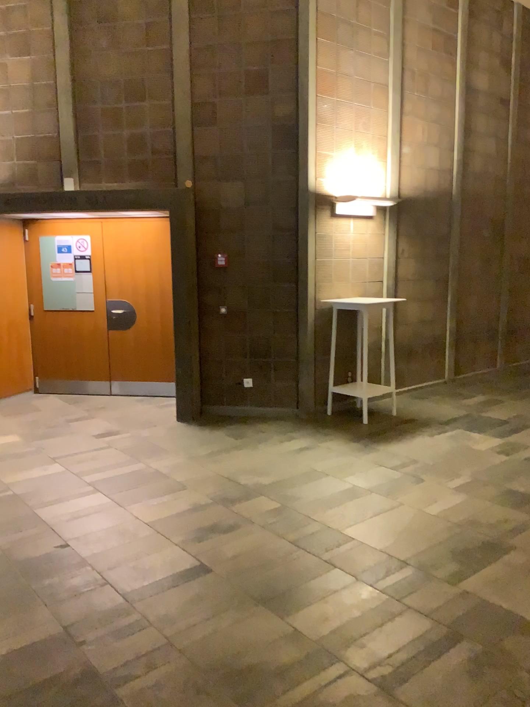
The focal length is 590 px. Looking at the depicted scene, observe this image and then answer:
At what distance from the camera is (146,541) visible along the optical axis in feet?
10.6

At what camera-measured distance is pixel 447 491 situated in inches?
154

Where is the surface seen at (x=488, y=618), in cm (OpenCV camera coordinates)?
(97, 118, 253)

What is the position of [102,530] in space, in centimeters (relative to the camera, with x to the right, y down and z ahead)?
(-93, 106, 338)

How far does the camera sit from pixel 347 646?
2350mm

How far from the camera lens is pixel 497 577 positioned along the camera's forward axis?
2.86 m

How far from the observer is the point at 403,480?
4.13 m

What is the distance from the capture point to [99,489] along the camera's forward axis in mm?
4004

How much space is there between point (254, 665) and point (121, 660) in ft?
1.69

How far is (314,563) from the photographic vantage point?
118 inches

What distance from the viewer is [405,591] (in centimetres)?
274

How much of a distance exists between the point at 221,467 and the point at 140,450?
2.62 feet

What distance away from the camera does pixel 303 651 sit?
2.32 metres

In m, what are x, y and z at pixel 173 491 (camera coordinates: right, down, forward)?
(-0.61, 0.98, 3.95)

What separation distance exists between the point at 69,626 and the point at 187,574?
61 centimetres
